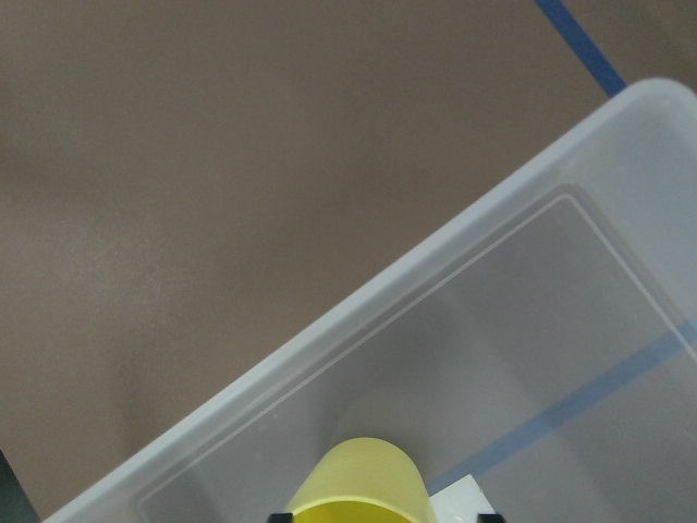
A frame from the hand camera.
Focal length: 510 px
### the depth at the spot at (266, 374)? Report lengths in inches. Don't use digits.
Seven inches

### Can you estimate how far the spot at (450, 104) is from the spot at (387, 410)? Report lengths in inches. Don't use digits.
Seven inches

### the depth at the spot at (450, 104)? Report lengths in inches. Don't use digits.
Eleven inches

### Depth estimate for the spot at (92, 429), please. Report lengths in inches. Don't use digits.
Twelve inches

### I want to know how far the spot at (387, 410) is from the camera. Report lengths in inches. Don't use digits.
Eleven inches

